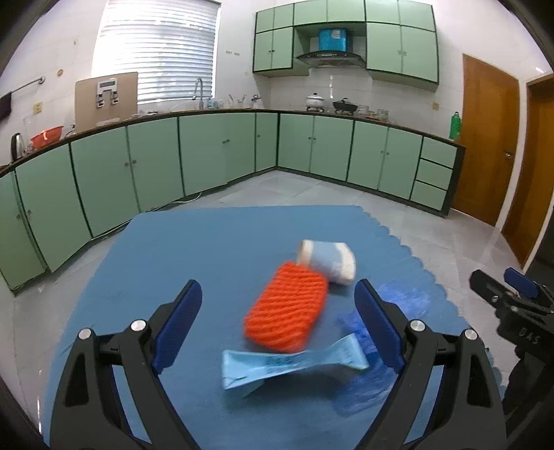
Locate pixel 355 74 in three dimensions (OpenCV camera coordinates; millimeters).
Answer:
(970, -1958, 2096)

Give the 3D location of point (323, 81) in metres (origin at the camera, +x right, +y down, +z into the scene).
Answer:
(0.598, -1.977, 2.363)

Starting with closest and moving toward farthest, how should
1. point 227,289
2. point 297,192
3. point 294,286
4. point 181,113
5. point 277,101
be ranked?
point 294,286 → point 227,289 → point 181,113 → point 297,192 → point 277,101

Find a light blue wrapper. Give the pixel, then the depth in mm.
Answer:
(291,365), 147 mm

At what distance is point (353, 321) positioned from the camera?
207mm

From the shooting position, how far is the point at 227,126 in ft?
5.91

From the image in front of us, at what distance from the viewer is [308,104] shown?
90.95 inches

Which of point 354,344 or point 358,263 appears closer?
point 354,344

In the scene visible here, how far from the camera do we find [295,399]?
148mm

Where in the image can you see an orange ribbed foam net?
(287, 310)

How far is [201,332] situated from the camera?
0.689 ft

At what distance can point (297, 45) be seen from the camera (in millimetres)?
1984

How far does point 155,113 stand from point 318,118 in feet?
5.49

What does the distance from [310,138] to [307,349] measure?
2.41m

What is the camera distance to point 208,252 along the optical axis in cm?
34.1

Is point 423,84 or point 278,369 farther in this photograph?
point 423,84

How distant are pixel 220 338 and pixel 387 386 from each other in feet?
0.60

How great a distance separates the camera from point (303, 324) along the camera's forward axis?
0.19 metres

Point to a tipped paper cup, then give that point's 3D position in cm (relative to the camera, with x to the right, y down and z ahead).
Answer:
(329, 260), at (6.5, 4.3, 27.1)

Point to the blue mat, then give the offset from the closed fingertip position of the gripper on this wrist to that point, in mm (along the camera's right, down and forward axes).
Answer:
(179, 256), offset (-166, 15, 195)

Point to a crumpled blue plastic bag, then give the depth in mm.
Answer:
(370, 382), 147 mm

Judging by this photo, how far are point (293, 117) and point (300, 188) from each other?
90.7 cm
